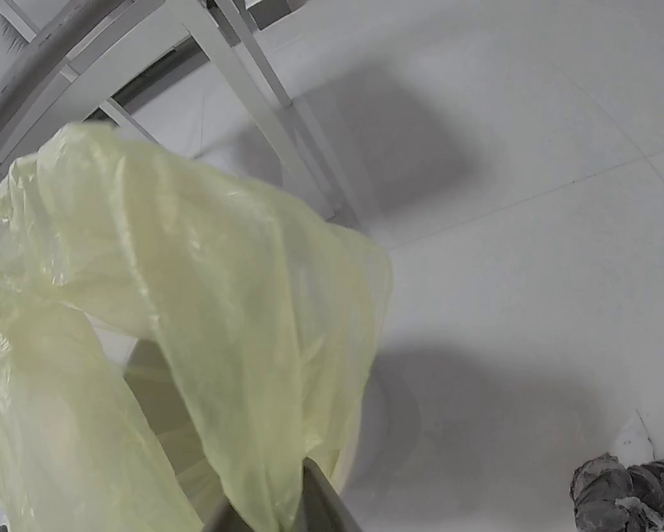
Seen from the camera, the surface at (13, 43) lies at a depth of 98.3 cm.
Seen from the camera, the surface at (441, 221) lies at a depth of 48.1 cm.
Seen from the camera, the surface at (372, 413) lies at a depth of 39.4 cm.
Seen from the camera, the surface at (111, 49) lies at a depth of 24.8 cm.
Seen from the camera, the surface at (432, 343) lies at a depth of 41.3 cm.
